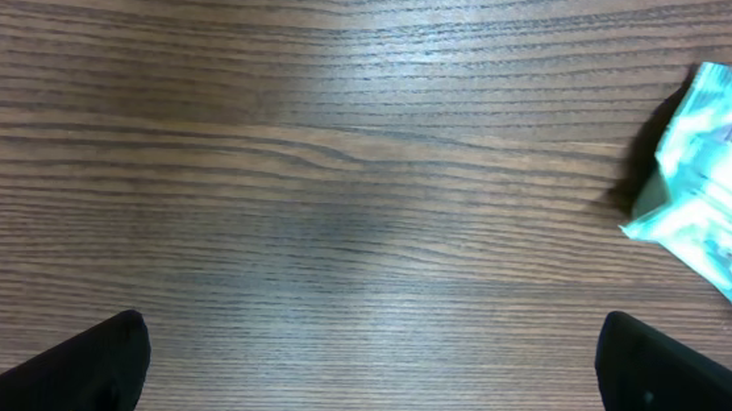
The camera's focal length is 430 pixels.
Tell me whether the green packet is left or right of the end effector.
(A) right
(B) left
A
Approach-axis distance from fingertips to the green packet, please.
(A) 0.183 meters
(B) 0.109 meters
B
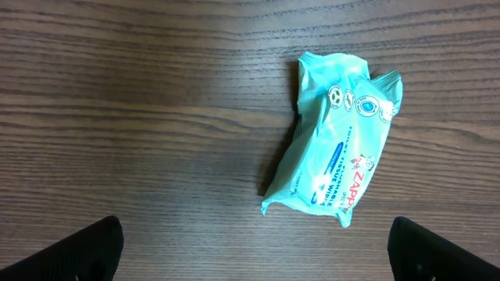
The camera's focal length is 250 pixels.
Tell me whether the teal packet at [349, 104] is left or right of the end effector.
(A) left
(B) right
B
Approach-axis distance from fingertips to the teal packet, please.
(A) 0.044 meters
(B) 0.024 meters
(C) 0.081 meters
C
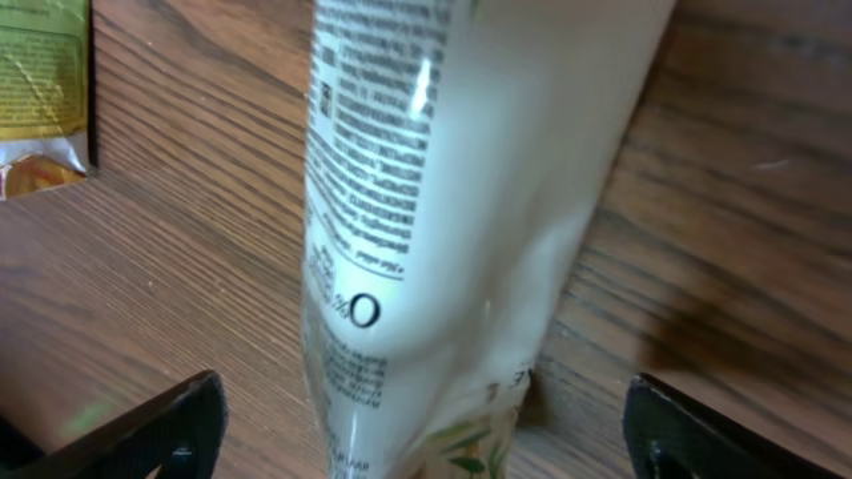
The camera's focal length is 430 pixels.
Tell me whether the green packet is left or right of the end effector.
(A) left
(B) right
A
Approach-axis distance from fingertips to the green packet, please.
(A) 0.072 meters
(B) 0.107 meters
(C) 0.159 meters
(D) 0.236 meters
A
